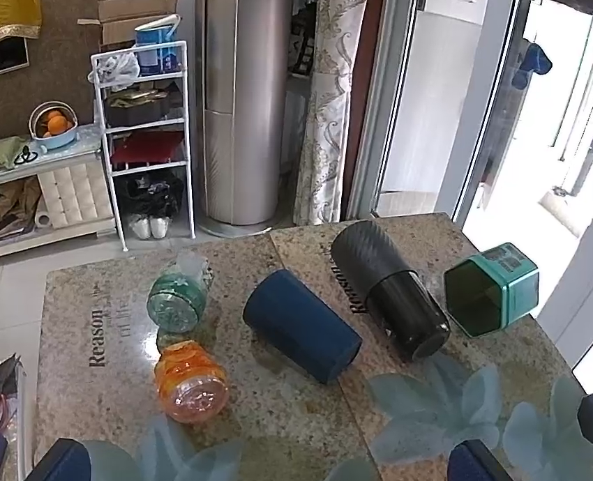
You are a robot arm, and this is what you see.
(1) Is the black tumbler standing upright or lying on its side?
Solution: It is lying on its side.
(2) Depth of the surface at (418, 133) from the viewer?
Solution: Approx. 1.79 m
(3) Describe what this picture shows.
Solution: Several bottles, cups and containers are scattered on a stone-patterned table in a room with a white rack, a patterned curtain and a bright doorway.
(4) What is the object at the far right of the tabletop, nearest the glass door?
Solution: A green hexagonal container
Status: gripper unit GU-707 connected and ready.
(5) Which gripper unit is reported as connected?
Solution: GU-707
